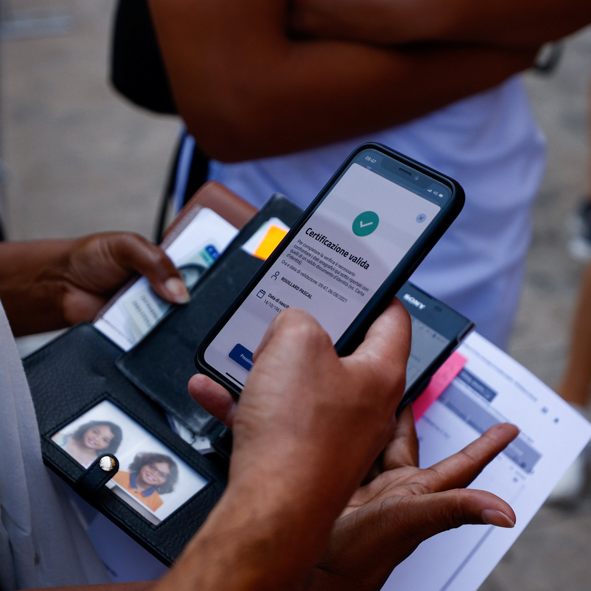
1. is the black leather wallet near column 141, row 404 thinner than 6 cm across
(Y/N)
N
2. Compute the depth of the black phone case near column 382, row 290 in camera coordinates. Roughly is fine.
Approx. 45 cm
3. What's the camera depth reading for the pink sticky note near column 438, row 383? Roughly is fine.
Approx. 52 cm
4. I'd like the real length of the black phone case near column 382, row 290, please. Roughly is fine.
Approx. 15 cm
